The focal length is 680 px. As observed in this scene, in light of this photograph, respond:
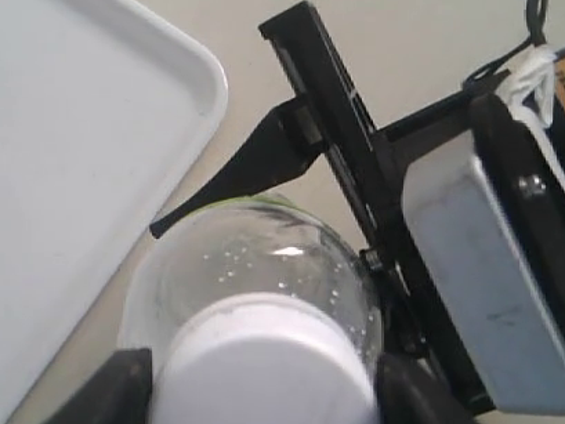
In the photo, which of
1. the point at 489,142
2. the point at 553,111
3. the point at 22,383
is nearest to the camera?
the point at 489,142

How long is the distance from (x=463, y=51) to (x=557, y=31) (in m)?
0.051

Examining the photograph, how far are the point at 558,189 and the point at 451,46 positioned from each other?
7.43 inches

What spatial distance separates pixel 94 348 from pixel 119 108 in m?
0.127

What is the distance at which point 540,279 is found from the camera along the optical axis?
7.02 inches

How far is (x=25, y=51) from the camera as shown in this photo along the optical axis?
368mm

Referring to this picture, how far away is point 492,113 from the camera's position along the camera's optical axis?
7.10 inches

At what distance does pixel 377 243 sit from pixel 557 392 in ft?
0.274

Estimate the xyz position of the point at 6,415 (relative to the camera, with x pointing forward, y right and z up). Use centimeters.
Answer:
(33.6, -13.8, -10.1)

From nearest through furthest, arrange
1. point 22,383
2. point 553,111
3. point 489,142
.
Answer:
1. point 489,142
2. point 553,111
3. point 22,383

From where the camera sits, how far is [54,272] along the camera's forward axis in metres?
0.349

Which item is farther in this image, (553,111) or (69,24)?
(69,24)

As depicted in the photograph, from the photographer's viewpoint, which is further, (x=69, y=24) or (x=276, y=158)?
(x=69, y=24)

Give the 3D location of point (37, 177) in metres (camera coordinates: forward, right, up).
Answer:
(0.357, -0.129, 0.018)

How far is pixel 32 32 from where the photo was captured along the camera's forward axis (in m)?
0.370

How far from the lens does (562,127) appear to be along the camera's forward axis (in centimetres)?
23.0

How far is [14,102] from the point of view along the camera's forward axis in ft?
1.193

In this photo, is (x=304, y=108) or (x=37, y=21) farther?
(x=37, y=21)

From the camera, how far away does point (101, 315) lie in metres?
0.347

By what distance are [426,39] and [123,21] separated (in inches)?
6.45

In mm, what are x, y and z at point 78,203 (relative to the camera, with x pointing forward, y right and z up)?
(355, -108, 4)

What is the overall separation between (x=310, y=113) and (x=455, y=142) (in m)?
0.082

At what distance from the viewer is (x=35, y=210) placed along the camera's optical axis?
354 millimetres
